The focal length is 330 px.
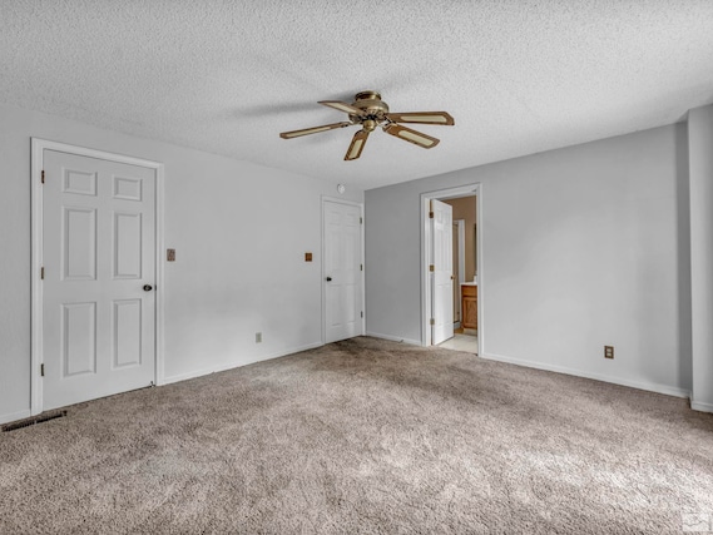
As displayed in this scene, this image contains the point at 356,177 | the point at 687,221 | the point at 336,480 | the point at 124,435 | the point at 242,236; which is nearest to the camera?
the point at 336,480

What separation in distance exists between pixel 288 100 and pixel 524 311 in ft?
10.7

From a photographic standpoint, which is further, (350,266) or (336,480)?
(350,266)

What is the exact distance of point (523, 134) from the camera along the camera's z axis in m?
3.18

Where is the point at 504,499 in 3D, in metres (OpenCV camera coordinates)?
(0.73, 1.14, 1.65)

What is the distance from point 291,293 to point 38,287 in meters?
2.43

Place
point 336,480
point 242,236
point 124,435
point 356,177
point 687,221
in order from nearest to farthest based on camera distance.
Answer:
point 336,480 → point 124,435 → point 687,221 → point 242,236 → point 356,177

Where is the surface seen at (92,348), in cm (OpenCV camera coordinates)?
(-228, 70, 289)

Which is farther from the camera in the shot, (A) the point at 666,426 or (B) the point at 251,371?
(B) the point at 251,371

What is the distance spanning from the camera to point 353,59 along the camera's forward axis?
1978 millimetres

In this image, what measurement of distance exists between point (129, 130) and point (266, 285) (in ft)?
6.73

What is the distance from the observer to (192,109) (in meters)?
2.61

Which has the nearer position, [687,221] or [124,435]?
[124,435]

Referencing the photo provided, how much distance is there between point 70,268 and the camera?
278 cm

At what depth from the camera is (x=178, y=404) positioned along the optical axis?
9.22ft

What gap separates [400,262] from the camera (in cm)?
502

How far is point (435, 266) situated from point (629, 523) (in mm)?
3555

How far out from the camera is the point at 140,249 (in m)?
3.16

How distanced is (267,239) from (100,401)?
2243mm

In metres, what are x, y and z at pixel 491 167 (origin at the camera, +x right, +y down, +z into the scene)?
(1.65, -1.22, 4.07)

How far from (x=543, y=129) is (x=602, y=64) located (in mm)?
1029

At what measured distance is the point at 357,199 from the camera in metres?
5.33

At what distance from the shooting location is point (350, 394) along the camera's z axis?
301cm
